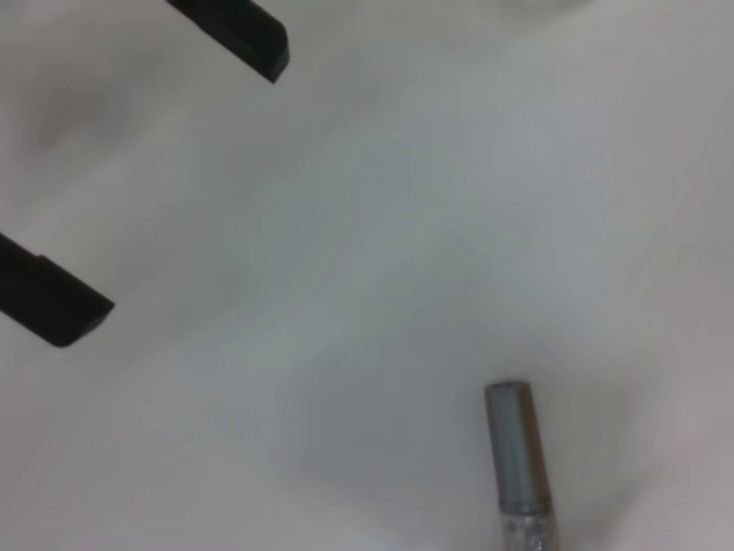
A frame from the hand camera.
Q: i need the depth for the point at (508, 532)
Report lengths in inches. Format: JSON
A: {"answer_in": 7.4}
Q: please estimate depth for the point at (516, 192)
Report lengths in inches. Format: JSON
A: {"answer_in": 7.7}
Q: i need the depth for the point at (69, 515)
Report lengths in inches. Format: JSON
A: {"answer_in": 7.9}
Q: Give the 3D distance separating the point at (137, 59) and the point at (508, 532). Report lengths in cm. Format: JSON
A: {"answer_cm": 17.1}
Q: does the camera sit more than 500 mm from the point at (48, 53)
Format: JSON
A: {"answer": false}
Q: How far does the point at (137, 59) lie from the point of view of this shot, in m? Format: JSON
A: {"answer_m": 0.205}
